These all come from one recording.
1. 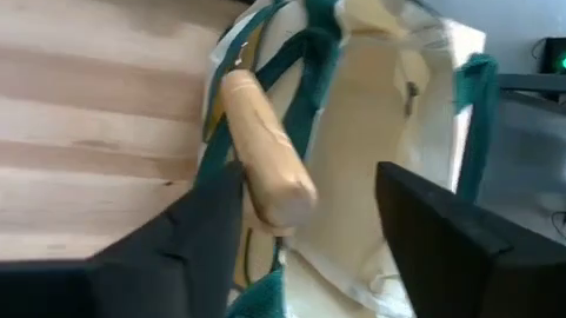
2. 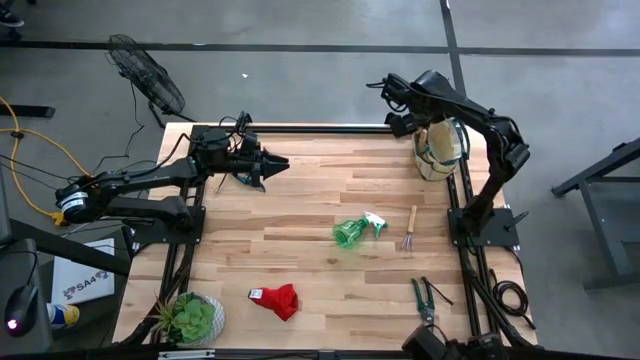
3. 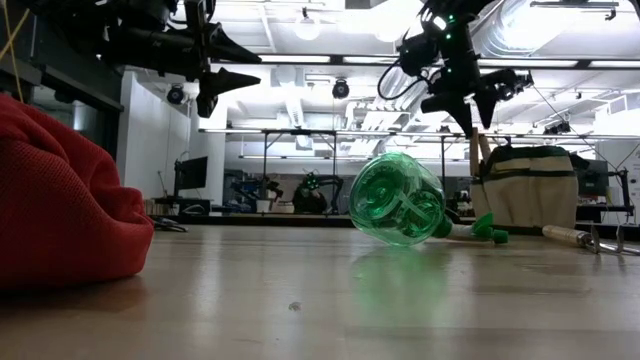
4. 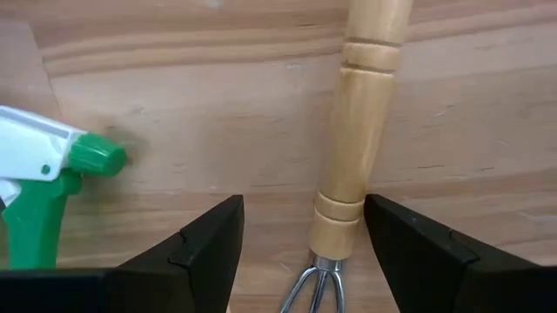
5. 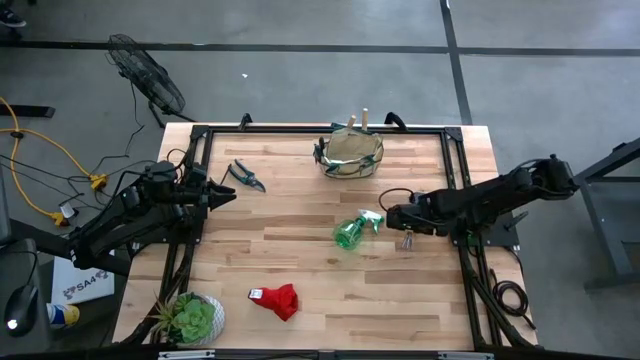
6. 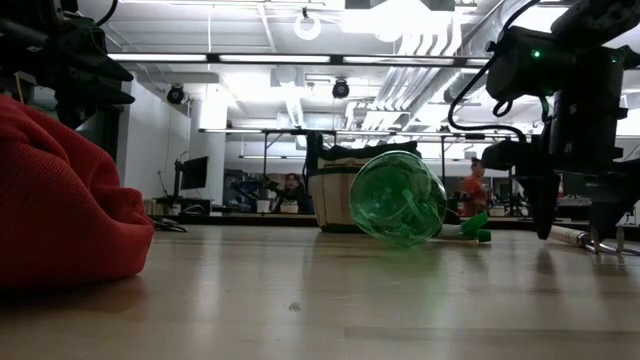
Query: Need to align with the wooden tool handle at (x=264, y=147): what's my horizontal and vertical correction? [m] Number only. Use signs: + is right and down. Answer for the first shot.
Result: -0.015, -0.007
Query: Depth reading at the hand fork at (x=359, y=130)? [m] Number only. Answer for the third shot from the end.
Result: 0.092
